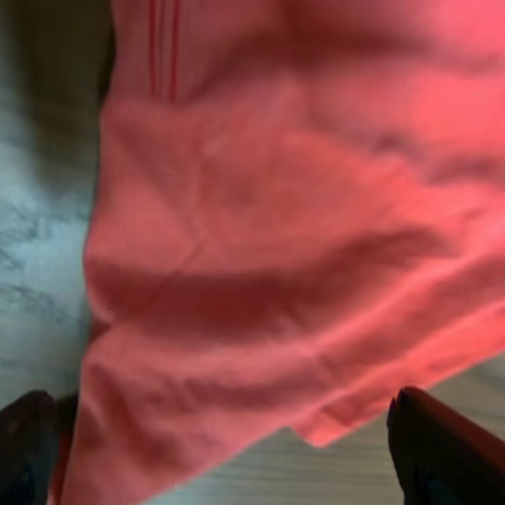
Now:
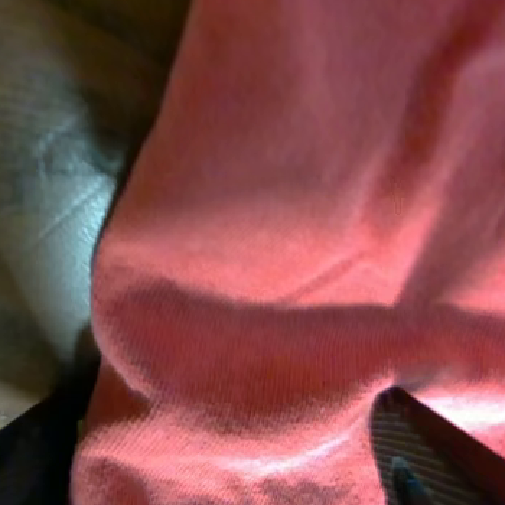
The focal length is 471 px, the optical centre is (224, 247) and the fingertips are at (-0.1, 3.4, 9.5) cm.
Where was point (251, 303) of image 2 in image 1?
[158, 275]
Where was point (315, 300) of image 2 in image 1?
[193, 269]
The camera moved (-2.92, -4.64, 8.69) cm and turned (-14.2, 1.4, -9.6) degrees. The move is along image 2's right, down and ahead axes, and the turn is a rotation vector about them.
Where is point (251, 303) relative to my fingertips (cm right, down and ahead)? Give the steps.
Same point in image 1: (158, 275)
Lens distortion: small
Without the rotation = (158, 275) rotated by (14.2, -1.4, 9.6) degrees = (151, 145)
Parallax in y = 145 − 303 = -158 px
Pixels from centre = 145 − 247 = -102 px
Depth = (focal length × move down − pixels from centre × move ahead) / parallax = (471 × (-4.64) − (-102) × 8.69) / (-158) = (-2185.44 − (-886.38)) / (-158) = -1299.06 / (-158) = 8.2 cm
Right of the camera = (x − centre x) × depth / focal length = (251 − 224) × 8.2 / 471 = 0.5 cm
Down from the camera = (y − centre y) × depth / focal length = (303 − 247) × 8.2 / 471 = 1.0 cm
From the fingertips = (right, down, depth) − fingertips = (0.5, 1.0, 8.2) − (-0.1, 3.4, 9.5) = (0.6, -2.4, -1.3) cm
Between the fingers? no
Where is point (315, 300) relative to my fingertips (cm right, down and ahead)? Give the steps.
Same point in image 1: (193, 269)
Lens distortion: small
Without the rotation = (193, 269) rotated by (14.2, -1.4, 9.6) degrees = (187, 145)
Parallax in y = 145 − 300 = -155 px
Pixels from centre = 145 − 247 = -102 px
Depth = (focal length × move down − pixels from centre × move ahead) / parallax = (471 × (-4.64) − (-102) × 8.69) / (-155) = (-2185.44 − (-886.38)) / (-155) = -1299.06 / (-155) = 8.4 cm
Right of the camera = (x − centre x) × depth / focal length = (315 − 224) × 8.4 / 471 = 1.6 cm
Down from the camera = (y − centre y) × depth / focal length = (300 − 247) × 8.4 / 471 = 0.9 cm
From the fingertips = (right, down, depth) − fingertips = (1.6, 0.9, 8.4) − (-0.1, 3.4, 9.5) = (1.7, -2.5, -1.1) cm
Between the fingers? no
